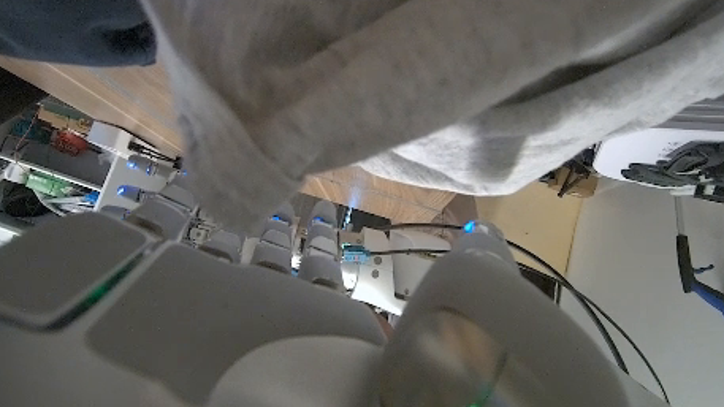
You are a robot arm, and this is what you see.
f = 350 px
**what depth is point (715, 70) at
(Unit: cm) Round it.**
12cm.

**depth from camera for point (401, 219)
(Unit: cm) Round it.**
74cm.

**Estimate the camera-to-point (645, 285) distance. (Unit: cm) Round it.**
132cm.

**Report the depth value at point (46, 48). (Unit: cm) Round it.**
14cm.

